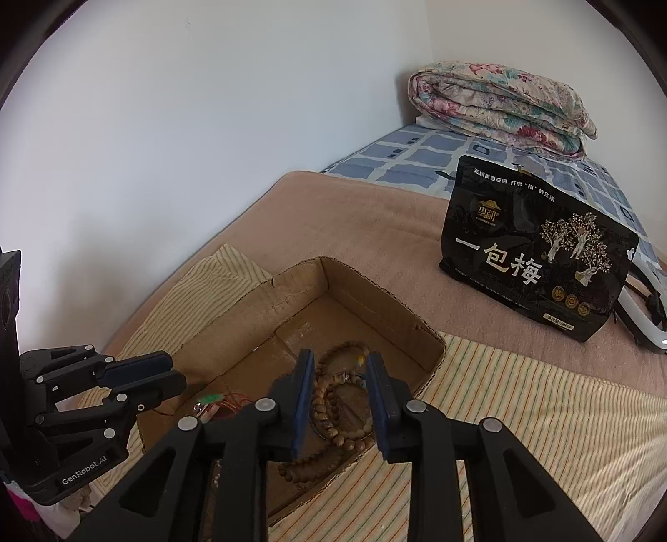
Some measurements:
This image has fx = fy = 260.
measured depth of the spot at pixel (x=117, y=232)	297 millimeters
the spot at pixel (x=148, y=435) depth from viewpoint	162 millimeters
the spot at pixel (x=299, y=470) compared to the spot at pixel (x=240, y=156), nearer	the spot at pixel (x=299, y=470)
